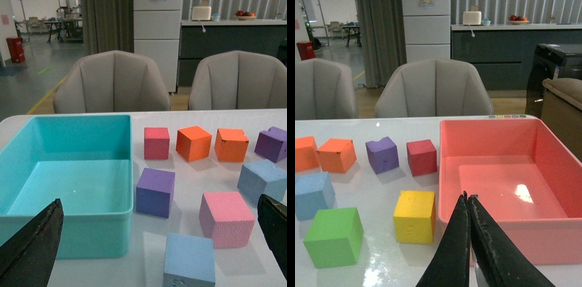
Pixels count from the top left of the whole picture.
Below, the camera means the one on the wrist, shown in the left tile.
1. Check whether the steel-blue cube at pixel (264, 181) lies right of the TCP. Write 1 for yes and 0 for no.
1
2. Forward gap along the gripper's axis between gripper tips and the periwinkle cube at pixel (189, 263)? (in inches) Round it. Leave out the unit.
4
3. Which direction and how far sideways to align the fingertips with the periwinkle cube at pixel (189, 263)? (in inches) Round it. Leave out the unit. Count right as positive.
2
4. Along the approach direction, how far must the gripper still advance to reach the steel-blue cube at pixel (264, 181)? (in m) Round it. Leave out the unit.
0.25
